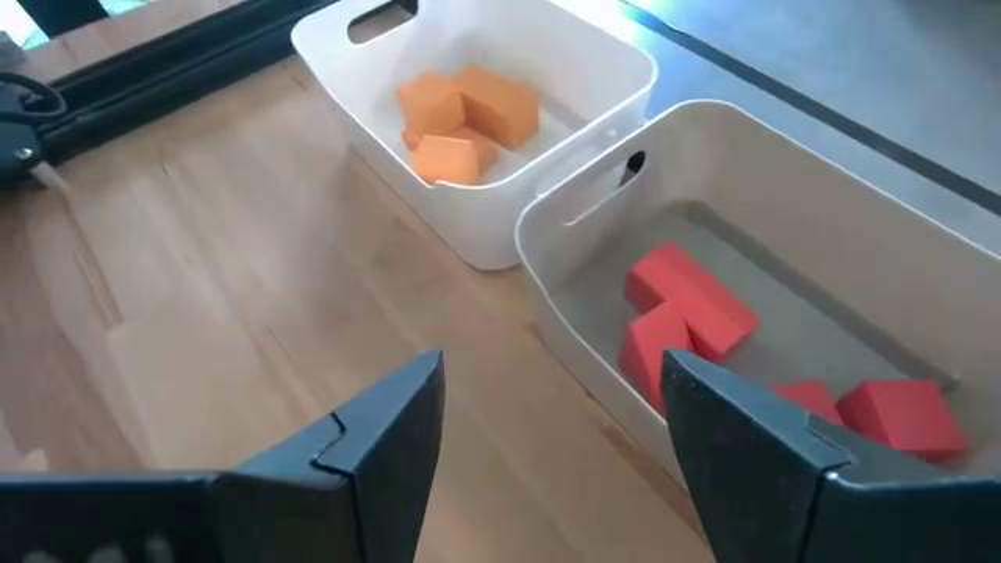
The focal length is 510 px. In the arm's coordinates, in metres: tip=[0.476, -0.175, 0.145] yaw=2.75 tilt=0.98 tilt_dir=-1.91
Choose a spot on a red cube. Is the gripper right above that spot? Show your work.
Red cube: at (668, 276)
Where the gripper would land: (559, 516)
Gap right in the image ≈ 0.060 m
Gap up in the image ≈ 0.105 m
Image right, in the arm's axes = (cos(yaw), sin(yaw)) = (cos(2.75), sin(2.75)) = (-0.924, 0.382)
Image up, in the arm's axes = (-sin(yaw), cos(yaw)) = (-0.382, -0.924)
Move = gap right × image right + gap up × image up = 0.060 × (-0.924, 0.382) + 0.105 × (-0.382, -0.924) = (-0.096, -0.074) m
New position = tip + move = (0.476, -0.175) + (-0.096, -0.074) = (0.380, -0.249) m
Distance to move = √((-0.096)² + (-0.074)²) = 0.121 m
Lined up (within 0.02 m)? 0.121 ≥ 0.02, so no
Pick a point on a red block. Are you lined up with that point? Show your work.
Red block: at (895, 408)
Where the gripper would land: (559, 516)
Gap right in the image ≈ 0.145 m
Gap up in the image ≈ 0.034 m
Image right, in the arm's axes = (cos(yaw), sin(yaw)) = (cos(2.75), sin(2.75)) = (-0.924, 0.382)
Image up, in the arm's axes = (-sin(yaw), cos(yaw)) = (-0.382, -0.924)
Move = gap right × image right + gap up × image up = 0.145 × (-0.924, 0.382) + 0.034 × (-0.382, -0.924) = (-0.147, 0.024) m
New position = tip + move = (0.476, -0.175) + (-0.147, 0.024) = (0.329, -0.151) m
Distance to move = √((-0.147)² + 0.024²) = 0.149 m
Lined up (within 0.02 m)? 0.149 ≥ 0.02, so no
